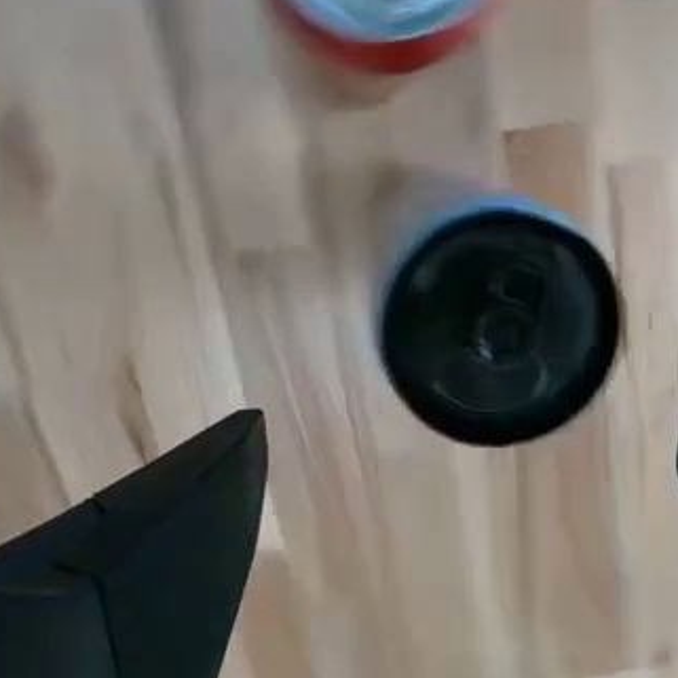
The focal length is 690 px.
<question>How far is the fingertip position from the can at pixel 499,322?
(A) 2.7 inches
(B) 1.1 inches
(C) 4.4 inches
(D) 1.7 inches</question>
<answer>(D) 1.7 inches</answer>
